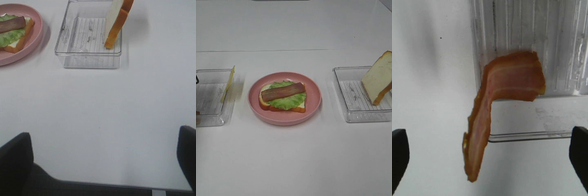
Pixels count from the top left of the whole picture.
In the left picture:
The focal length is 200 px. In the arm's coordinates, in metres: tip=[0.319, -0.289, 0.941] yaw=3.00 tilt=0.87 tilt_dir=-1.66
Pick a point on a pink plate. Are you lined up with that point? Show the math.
Pink plate: at (38, 36)
Going straight down, the gripper lands at: (106, 179)
Gap right in the picture: about -0.145 m
Gap up in the picture: about 0.292 m
Picture right, in the arm's axes = (cos(yaw), sin(yaw)) = (cos(3.00), sin(3.00)) = (-0.990, 0.141)
Picture up, in the arm's axes = (-sin(yaw), cos(yaw)) = (-0.141, -0.990)
Move = gap right * picture right + gap up * picture up = -0.145 * (-0.990, 0.141) + 0.292 * (-0.141, -0.990) = (0.102, -0.310) m
Target = tip + move = (0.319, -0.289) + (0.102, -0.310) = (0.421, -0.599) m
Length of the move = sqrt(0.102^2 + (-0.310)^2) = 0.326 m
Lined up (within 0.02 m)? 0.326 >= 0.02, so no
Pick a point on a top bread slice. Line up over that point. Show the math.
Top bread slice: at (115, 24)
Going straight down, the gripper lands at: (106, 179)
Gap right in the picture: about 0.023 m
Gap up in the picture: about 0.276 m
Picture right, in the arm's axes = (cos(yaw), sin(yaw)) = (cos(3.00), sin(3.00)) = (-0.990, 0.141)
Picture up, in the arm's axes = (-sin(yaw), cos(yaw)) = (-0.141, -0.990)
Move = gap right * picture right + gap up * picture up = 0.023 * (-0.990, 0.141) + 0.276 * (-0.141, -0.990) = (-0.062, -0.270) m
Target = tip + move = (0.319, -0.289) + (-0.062, -0.270) = (0.257, -0.559) m
Length of the move = sqrt((-0.062)^2 + (-0.270)^2) = 0.277 m
Lined up before moving (within 0.02 m)? 0.277 >= 0.02, so no
